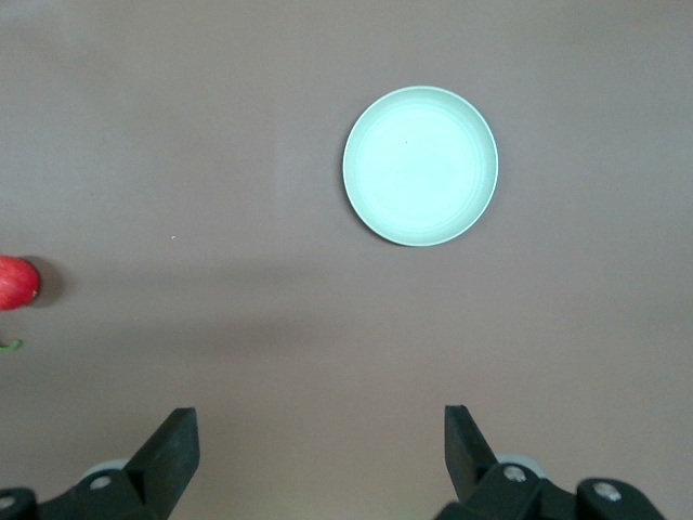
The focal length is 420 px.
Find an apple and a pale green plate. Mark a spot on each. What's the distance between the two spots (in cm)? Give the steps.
Apple: pixel (17, 273), depth ~ 57.1 cm
Pale green plate: pixel (419, 165), depth ~ 62.2 cm
Gap across the image ~ 58.3 cm
Depth gap = 62.2 - 57.1 = 5.1 cm
Distance = sqrt(gap across the image**2 + depth gap**2) = sqrt(58.3**2 + 5.1**2) = 58.5 cm
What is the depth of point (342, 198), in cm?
62.5
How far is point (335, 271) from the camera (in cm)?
63.7
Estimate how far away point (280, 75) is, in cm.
59.9
